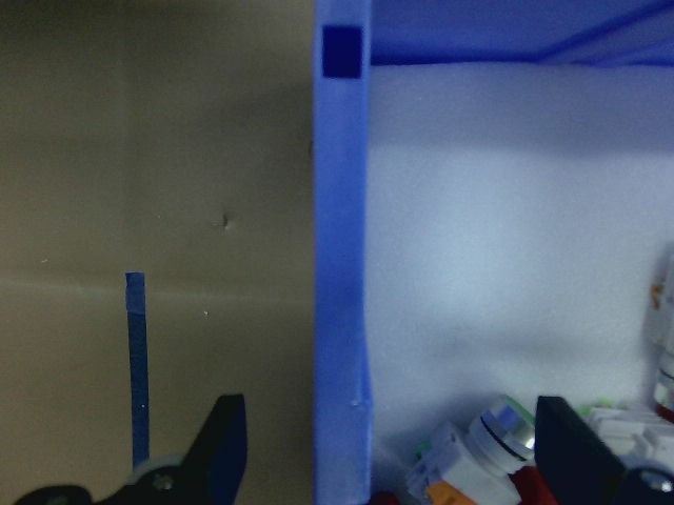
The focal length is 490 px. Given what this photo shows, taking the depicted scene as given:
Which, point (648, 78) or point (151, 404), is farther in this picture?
point (151, 404)

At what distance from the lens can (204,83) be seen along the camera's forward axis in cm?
23.2

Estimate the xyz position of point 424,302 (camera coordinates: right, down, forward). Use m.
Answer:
(0.041, 0.025, 0.241)

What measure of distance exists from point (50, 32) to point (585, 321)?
0.961 ft

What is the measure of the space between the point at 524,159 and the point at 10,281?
0.267 m

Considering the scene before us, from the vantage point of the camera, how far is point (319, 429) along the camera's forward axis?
0.127m

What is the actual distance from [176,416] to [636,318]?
0.804 feet

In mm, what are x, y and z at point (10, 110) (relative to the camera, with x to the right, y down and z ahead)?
(-162, -69, 237)

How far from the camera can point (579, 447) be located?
0.373 ft

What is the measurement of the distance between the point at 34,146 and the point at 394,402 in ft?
0.725

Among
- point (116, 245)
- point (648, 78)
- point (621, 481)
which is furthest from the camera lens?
point (116, 245)

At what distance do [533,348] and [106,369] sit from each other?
0.225 meters

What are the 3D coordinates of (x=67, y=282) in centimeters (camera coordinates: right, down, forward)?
(-14.3, 1.5, 25.4)

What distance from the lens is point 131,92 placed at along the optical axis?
23.3cm

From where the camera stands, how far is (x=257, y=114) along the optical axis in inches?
9.20

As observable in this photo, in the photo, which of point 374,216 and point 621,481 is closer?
point 621,481

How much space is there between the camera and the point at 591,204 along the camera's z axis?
0.231 meters

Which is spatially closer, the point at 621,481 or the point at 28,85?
the point at 621,481

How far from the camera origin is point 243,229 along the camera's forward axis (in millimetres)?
246

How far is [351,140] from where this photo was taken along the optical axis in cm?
11.5

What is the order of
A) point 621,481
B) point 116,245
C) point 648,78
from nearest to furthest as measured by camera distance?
point 621,481 < point 648,78 < point 116,245

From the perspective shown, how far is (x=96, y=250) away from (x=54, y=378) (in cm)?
7.8

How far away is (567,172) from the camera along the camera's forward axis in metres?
0.228
